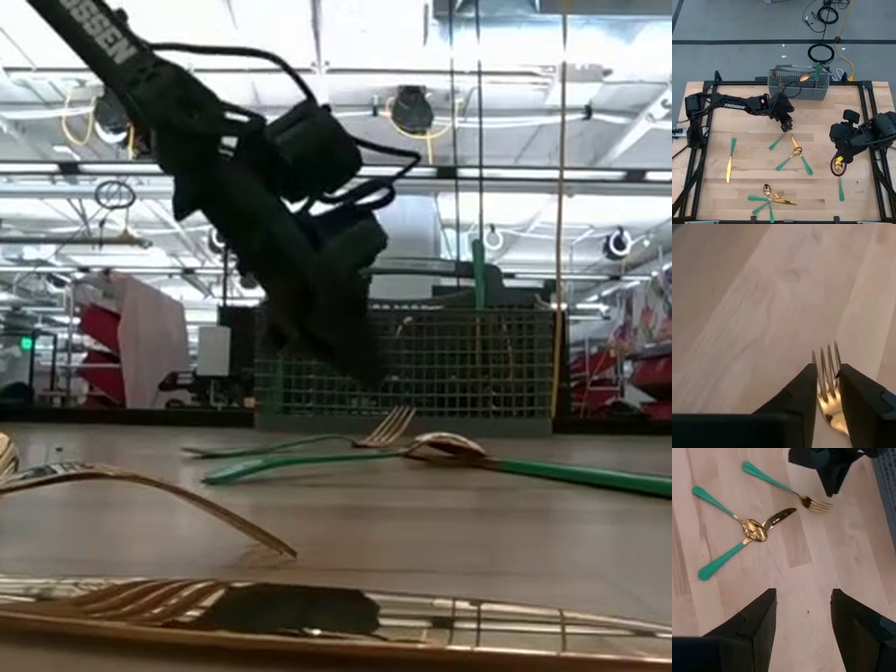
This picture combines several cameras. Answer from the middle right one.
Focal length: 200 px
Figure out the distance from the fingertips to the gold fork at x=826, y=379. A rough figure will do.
5 cm
